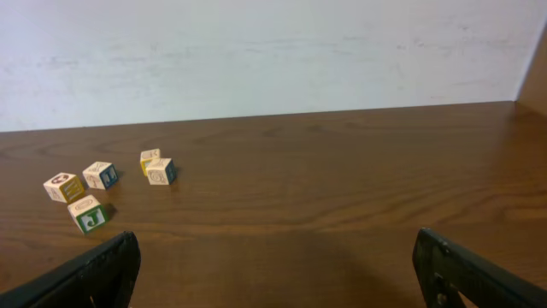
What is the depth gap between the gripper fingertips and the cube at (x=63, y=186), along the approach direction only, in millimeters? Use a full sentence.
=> In the pointing direction, the distance still to close between the jaws and the cube at (x=63, y=186) is 250 mm.
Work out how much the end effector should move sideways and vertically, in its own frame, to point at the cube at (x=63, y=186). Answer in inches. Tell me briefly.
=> You'd move 11.3 in left and 5.0 in down.
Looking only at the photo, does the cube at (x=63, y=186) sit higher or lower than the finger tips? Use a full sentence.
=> In the photo, the cube at (x=63, y=186) appears higher than the finger tips.
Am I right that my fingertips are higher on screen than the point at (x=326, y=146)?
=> No.
